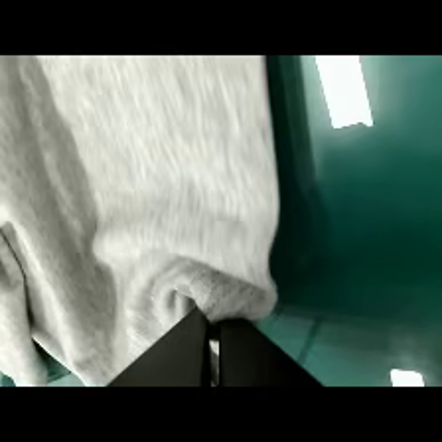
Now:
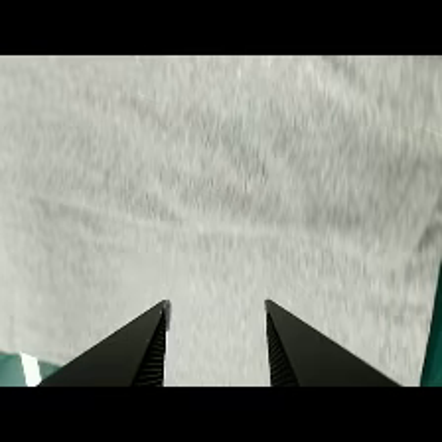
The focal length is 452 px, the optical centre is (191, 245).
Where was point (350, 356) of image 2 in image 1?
on the gripper
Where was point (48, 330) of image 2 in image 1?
out of view
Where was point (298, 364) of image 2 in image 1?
on the gripper
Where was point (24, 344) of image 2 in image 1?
out of view
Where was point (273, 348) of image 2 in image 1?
on the gripper
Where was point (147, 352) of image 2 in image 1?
on the gripper
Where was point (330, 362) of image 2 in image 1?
on the gripper
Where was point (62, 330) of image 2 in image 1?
out of view
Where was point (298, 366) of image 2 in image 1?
on the gripper
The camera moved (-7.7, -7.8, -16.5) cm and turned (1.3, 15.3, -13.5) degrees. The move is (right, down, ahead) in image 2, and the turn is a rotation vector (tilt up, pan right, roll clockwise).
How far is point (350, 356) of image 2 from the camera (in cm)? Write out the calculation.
In image 1: it moves with the camera, so can't triangulate
Depth by eye: about 11.7 cm
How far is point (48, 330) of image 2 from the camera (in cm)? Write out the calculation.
In image 1: out of view, so can't triangulate
Depth by eye: about 39.8 cm
